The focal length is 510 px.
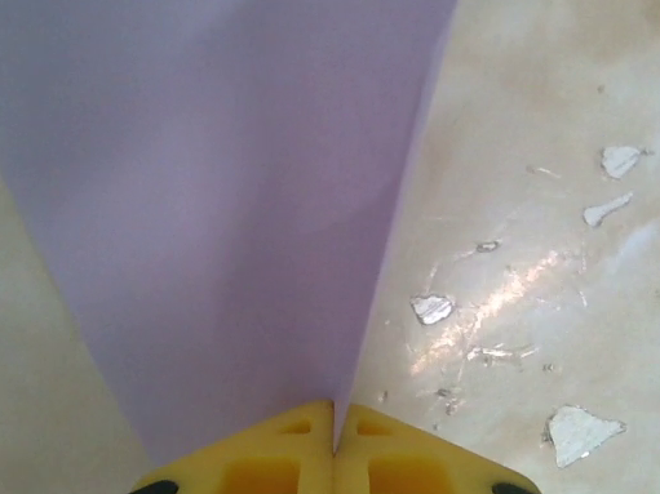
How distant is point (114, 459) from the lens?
0.315 ft

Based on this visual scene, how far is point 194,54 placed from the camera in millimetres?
88

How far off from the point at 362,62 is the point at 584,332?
70 millimetres

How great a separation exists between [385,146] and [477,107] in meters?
0.019

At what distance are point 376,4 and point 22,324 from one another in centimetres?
8.6

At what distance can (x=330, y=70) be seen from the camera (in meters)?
0.091

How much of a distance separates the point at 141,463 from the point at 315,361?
39 millimetres

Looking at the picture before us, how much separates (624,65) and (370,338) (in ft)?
0.238

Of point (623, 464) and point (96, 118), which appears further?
point (623, 464)

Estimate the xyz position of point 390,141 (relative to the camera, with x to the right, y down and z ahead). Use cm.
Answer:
(1.1, -2.0, 9.4)

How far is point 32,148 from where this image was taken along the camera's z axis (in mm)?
88

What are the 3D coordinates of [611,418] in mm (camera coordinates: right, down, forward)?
(59, 36, 106)

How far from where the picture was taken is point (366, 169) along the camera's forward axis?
0.094m

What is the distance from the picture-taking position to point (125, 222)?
3.56 inches

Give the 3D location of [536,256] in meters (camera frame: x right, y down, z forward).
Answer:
(0.041, 0.002, 0.100)

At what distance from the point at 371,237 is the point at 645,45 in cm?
6.5

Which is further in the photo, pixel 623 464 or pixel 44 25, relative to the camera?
pixel 623 464

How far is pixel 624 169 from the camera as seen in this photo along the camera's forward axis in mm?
100

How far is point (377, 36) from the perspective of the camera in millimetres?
91

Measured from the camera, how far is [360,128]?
3.67 inches
